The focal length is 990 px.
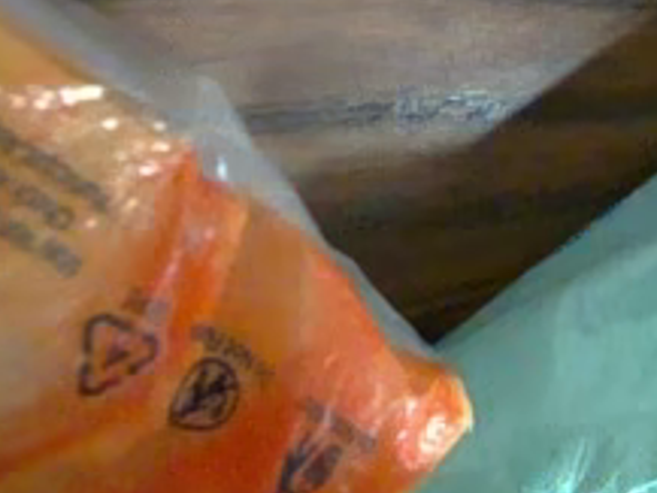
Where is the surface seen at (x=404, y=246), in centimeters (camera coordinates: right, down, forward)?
(0.7, 0.0, 9.1)

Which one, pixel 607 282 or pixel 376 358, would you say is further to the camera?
pixel 607 282

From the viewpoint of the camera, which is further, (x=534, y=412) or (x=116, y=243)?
(x=534, y=412)

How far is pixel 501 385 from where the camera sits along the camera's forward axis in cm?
8.7

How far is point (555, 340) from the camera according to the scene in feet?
0.287

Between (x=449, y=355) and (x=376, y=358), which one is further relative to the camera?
(x=449, y=355)

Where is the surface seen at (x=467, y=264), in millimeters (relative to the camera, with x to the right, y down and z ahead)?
(14, 2, 95)

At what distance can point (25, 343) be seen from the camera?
0.051 metres

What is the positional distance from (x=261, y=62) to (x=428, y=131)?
17 millimetres

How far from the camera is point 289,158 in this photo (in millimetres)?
82

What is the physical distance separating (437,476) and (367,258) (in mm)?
20

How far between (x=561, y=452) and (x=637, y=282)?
0.017m

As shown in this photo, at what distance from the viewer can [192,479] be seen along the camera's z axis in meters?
0.057

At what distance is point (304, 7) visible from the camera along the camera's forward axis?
7.7 cm

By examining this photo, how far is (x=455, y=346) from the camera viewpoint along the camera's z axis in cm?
9.0

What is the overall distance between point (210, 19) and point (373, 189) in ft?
0.067

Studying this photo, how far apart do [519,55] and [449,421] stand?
39mm

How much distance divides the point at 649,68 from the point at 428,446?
0.053 meters

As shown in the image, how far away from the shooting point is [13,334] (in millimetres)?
50

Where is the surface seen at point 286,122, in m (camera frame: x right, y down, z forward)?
(-0.003, -0.010, 0.081)

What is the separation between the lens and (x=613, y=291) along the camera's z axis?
8.8 cm
